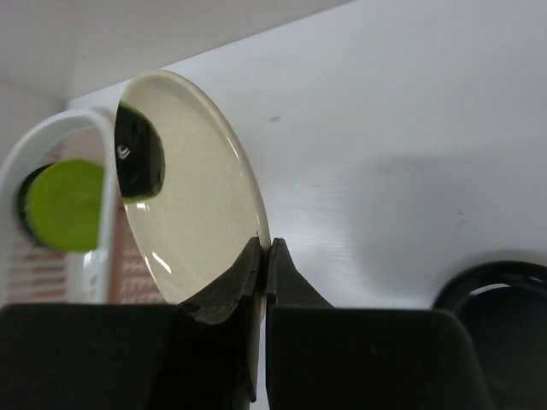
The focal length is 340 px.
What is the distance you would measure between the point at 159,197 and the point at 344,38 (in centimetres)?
34.8

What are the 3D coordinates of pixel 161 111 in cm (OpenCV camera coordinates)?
(-6.6, -5.0, 18.4)

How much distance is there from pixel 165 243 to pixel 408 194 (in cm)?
27.0

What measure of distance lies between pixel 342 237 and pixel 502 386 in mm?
208

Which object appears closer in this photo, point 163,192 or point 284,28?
point 163,192

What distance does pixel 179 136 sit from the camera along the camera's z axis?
0.606ft

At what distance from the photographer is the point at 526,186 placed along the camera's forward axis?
320mm

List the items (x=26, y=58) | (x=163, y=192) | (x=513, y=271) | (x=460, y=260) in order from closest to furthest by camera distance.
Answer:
1. (x=163, y=192)
2. (x=513, y=271)
3. (x=460, y=260)
4. (x=26, y=58)

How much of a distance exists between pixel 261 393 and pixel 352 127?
1.256 ft

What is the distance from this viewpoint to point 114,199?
1.234ft

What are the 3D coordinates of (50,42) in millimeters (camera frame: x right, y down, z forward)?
(-385, -269, 555)

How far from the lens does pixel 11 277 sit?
1.799 feet

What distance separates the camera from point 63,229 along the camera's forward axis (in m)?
0.507

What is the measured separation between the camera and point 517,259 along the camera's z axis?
0.316 meters

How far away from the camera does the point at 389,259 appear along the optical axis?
0.376 meters

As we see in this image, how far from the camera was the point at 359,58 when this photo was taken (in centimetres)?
42.4

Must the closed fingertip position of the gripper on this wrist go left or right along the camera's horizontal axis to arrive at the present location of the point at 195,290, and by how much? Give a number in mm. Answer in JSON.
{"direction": "left", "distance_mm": 47}

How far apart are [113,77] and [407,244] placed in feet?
2.076

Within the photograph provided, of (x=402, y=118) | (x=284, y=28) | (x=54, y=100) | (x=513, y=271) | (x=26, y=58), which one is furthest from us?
(x=54, y=100)

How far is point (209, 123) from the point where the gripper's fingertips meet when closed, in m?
0.066

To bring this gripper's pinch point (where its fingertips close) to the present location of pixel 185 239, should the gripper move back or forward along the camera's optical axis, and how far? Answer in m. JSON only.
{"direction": "forward", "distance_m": 0.058}

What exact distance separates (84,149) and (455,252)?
1.830 feet

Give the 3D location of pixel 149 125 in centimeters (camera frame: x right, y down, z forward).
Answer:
(-7.6, -4.5, 19.5)

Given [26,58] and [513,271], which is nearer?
[513,271]

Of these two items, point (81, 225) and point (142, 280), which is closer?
point (142, 280)

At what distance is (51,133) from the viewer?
1.625 feet

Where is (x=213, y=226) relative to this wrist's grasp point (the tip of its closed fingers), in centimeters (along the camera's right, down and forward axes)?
(-3.1, -0.6, 3.5)
